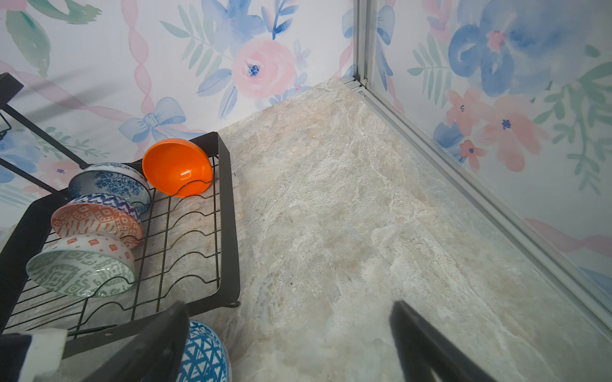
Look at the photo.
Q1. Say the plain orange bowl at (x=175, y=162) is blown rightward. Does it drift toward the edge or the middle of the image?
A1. the middle

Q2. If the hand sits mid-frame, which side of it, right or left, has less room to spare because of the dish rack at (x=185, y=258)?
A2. left

